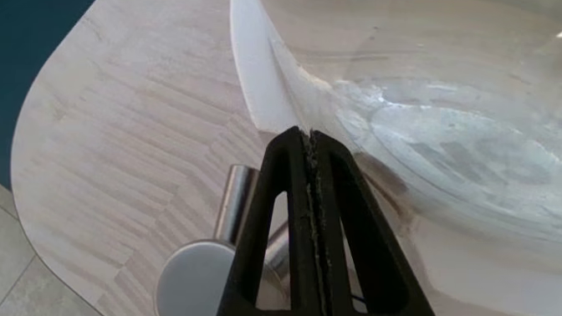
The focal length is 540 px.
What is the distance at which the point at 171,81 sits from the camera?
45.3cm

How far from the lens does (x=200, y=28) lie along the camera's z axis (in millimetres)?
468

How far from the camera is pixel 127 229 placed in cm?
41.3

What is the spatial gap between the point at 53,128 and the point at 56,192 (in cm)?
6.1

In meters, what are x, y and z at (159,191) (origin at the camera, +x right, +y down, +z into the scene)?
(-0.096, 0.026, 0.418)

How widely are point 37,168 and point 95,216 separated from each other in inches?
3.07

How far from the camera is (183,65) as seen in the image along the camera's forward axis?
45.7 cm

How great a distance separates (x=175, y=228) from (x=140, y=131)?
0.09m

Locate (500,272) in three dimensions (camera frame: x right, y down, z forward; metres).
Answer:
(0.053, 0.028, 0.133)

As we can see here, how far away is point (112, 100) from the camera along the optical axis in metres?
0.46

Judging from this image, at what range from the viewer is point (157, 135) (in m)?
0.44

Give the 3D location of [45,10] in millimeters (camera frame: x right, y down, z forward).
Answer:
(-426, -266, 959)

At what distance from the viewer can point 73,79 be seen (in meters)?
0.48

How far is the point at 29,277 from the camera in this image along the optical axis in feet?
3.92

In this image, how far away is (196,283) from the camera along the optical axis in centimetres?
12.1

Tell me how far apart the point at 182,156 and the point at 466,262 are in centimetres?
31.5

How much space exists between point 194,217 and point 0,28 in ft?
2.57
